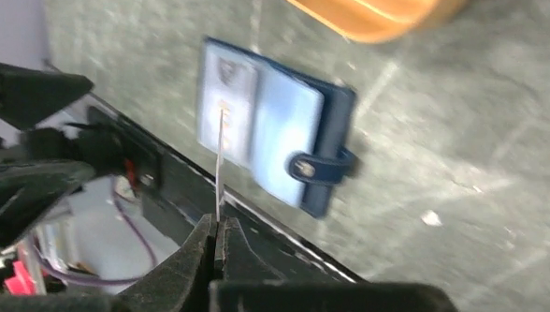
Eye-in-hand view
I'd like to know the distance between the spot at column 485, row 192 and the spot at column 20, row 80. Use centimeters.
They're about 30.5 centimeters apart.
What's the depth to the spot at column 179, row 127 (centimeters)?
Close to 43.5 centimeters.
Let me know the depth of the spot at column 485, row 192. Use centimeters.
Its depth is about 23.2 centimeters.
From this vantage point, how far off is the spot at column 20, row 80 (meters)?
The camera is 0.270 meters from the spot at column 20, row 80.
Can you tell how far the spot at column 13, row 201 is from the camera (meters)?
I'd say 0.229 meters.
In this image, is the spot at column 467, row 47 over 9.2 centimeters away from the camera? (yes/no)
Yes
